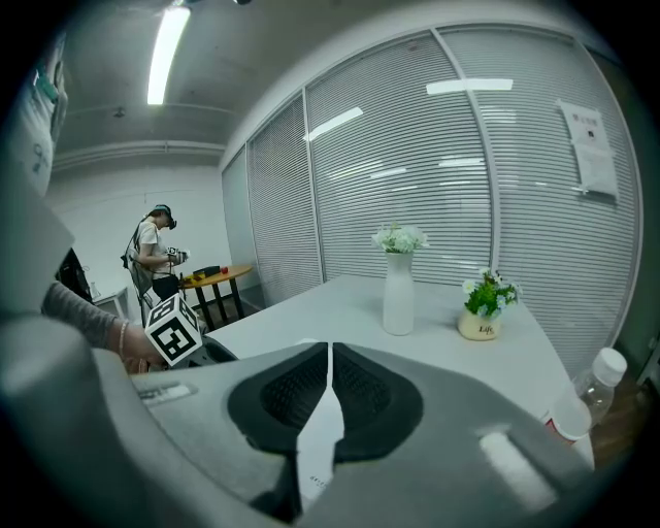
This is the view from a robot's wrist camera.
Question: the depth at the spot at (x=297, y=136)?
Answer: 44.3in.

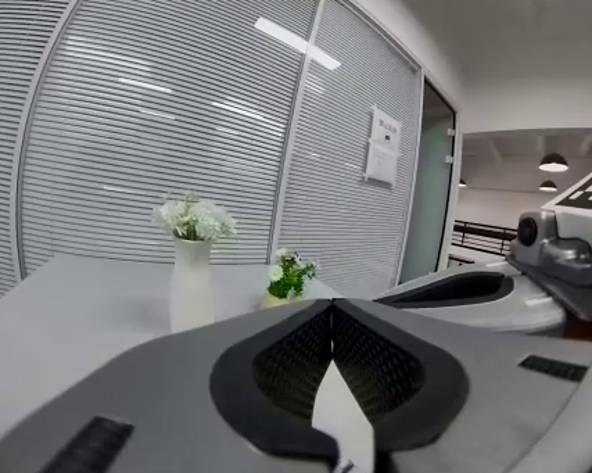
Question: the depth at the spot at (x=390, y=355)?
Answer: 2.6in.

